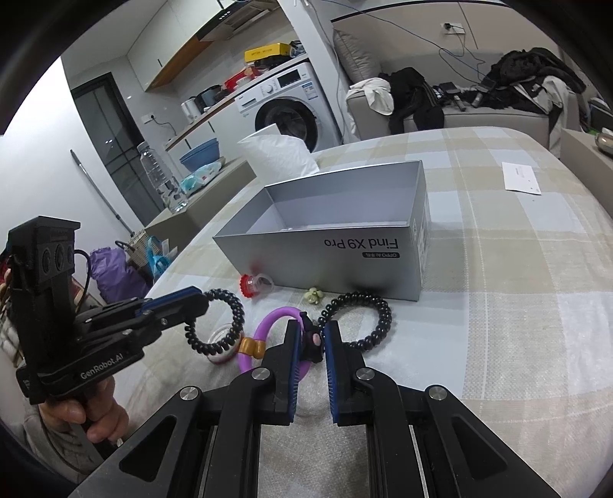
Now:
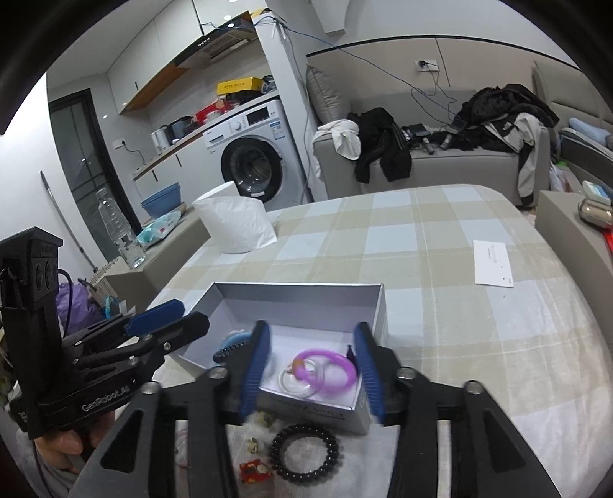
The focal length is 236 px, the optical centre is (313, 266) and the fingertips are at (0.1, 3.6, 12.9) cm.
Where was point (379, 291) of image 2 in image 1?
[418, 167]
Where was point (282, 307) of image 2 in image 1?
[328, 198]
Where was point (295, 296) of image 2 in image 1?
[341, 185]
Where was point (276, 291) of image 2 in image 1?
[323, 182]
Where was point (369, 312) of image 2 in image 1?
[409, 191]
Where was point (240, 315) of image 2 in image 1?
[287, 220]
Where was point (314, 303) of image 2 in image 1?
[360, 188]
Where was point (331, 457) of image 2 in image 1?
[384, 321]
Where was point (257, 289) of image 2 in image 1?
[305, 184]
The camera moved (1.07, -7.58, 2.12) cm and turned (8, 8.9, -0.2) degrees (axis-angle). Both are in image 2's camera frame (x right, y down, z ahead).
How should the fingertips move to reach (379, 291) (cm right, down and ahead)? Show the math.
Same point in image 1: (418, 167)
Lens distortion: too large to triangulate
Depth by eye: about 16.4 cm
Right of the camera = (x - centre x) * depth / focal length = (379 - 313) * 16.4 / 236 = 4.6 cm
Down from the camera = (y - centre y) * depth / focal length = (291 - 266) * 16.4 / 236 = 1.7 cm
Offset = (right, down, depth) - fingertips = (4.6, 1.7, 16.4) - (0.1, 3.6, 12.9) = (4.5, -1.9, 3.5) cm
Between the fingers? no
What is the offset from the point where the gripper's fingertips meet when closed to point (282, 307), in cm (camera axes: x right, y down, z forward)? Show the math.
Same point in image 1: (328, 198)
Lens distortion: small
Without the rotation = (328, 198) rotated by (-8, -8.9, 0.2) degrees = (291, 232)
Parallax in y = 232 - 307 = -75 px
Pixels from centre = 232 - 266 = -34 px
Depth = (focal length * move down - pixels from centre * move ahead) / parallax = (236 * (-7.58) - (-34) * 2.12) / (-75) = (-1788.88 - (-72.08)) / (-75) = -1716.8 / (-75) = 22.9 cm
Right of the camera = (x - centre x) * depth / focal length = (282 - 313) * 22.9 / 236 = -3.0 cm
Down from the camera = (y - centre y) * depth / focal length = (307 - 266) * 22.9 / 236 = 4.0 cm
Offset = (right, down, depth) - fingertips = (-3.0, 4.0, 22.9) - (0.1, 3.6, 12.9) = (-3.1, 0.4, 10.0) cm
Between the fingers? no
